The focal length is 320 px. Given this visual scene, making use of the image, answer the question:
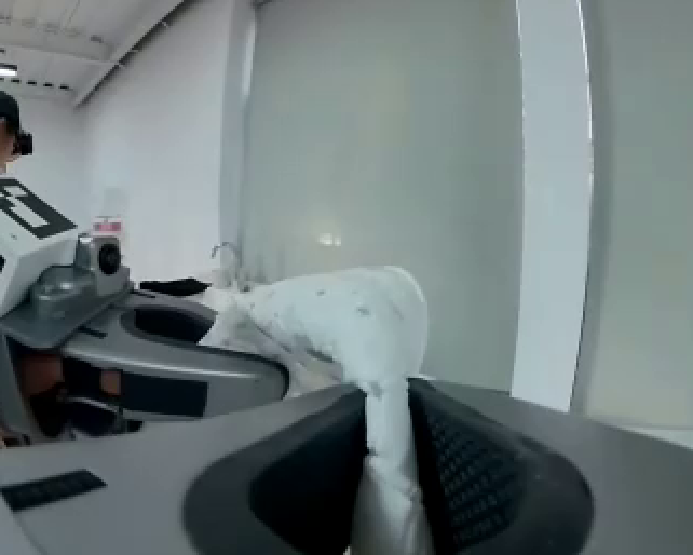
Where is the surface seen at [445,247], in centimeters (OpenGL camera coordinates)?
(38.9, 11.3, -124.3)

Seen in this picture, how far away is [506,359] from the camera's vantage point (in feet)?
3.899

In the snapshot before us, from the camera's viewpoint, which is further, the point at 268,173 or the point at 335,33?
the point at 268,173

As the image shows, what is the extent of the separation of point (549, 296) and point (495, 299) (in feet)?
0.848

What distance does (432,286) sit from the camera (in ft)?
4.287

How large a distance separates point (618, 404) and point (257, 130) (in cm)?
216.2

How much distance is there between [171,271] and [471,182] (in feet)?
6.644

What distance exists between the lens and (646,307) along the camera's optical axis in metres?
0.827

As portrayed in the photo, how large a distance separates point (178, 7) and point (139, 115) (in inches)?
36.19

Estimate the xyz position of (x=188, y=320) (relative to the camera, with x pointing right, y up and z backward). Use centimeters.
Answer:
(-10.3, -3.0, -21.3)

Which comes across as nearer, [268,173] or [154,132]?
[268,173]

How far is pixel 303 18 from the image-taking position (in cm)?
145.0

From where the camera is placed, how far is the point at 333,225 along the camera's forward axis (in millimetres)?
1545

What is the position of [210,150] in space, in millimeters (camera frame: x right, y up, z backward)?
(-807, 706, -1771)

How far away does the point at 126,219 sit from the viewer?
262.9cm

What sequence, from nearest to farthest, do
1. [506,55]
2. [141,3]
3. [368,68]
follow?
1. [506,55]
2. [368,68]
3. [141,3]

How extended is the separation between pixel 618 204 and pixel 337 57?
138.7 centimetres

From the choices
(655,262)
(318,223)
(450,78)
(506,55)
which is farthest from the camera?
(318,223)

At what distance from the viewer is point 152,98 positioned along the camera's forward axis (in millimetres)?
2187

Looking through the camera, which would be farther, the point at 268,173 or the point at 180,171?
the point at 180,171

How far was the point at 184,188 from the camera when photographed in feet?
6.510

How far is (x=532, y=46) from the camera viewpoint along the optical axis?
776 millimetres

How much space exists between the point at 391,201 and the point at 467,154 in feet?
1.240
